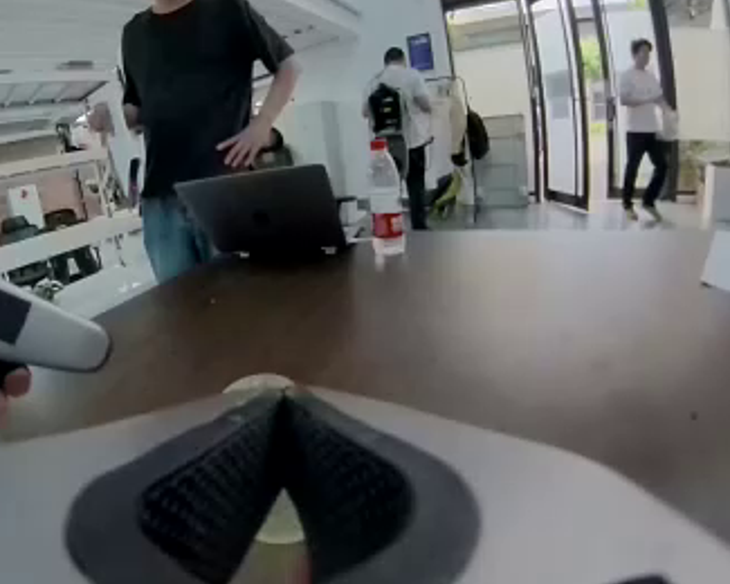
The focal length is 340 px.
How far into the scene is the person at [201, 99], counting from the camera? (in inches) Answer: ~30.8 inches.
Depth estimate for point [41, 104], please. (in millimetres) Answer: ~1224 millimetres.
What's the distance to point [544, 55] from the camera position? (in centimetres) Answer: ~328.8 centimetres.
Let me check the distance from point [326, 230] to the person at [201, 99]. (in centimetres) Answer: ~59.0 centimetres.
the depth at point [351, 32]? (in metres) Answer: ~3.407 metres.
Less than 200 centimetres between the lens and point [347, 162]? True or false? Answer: False.
